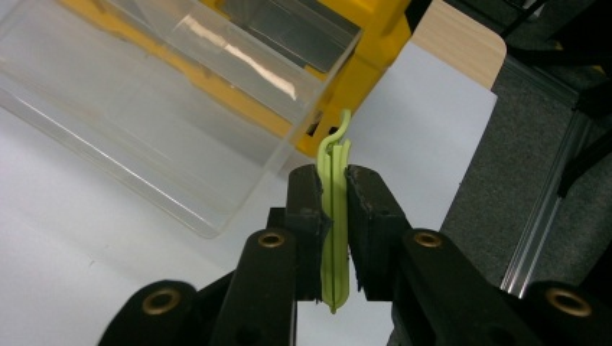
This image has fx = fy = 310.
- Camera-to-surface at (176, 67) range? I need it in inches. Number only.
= 12.4
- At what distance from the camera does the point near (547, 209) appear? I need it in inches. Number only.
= 40.9
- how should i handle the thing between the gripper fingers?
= gently, it looks thin and bendy.
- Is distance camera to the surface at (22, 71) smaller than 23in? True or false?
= true
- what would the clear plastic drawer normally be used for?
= it's for storing and sorting small items.
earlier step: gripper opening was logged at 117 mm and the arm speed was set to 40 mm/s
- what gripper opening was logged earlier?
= 117 mm
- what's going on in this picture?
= a black two-fingered gripper is holding a thin yellow-green strip-like object above a white surface, next to a yellow frame with clear plastic drawers.
